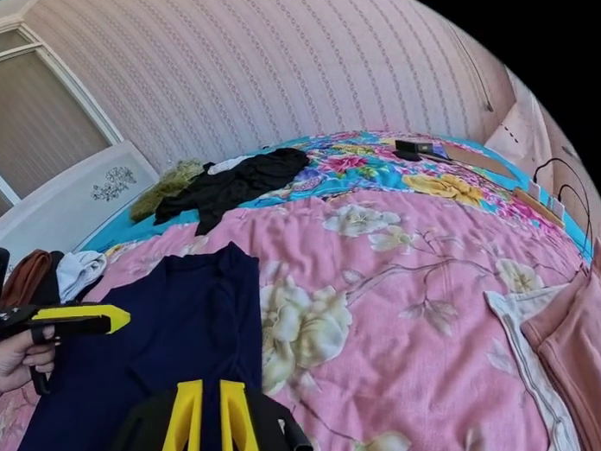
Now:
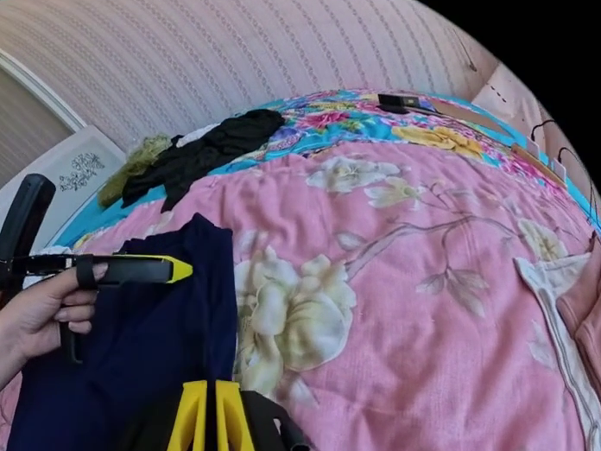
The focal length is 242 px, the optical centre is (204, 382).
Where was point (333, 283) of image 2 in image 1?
[336, 307]
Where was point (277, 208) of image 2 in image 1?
[298, 245]
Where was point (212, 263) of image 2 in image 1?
[240, 285]
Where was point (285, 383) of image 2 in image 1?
[296, 375]
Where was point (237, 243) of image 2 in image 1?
[264, 270]
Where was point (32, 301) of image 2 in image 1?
moved
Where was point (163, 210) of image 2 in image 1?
[197, 233]
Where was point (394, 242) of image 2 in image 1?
[385, 279]
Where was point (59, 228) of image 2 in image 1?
[89, 233]
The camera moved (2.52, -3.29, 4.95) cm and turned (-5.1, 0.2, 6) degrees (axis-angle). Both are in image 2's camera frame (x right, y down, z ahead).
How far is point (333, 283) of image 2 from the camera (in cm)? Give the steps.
Match in image 1: (336, 307)
Lens distortion: too large to triangulate
Estimated depth ~ 15.8 cm
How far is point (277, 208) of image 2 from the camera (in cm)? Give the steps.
Match in image 1: (298, 245)
Lens distortion: too large to triangulate
Estimated depth ~ 22.0 cm
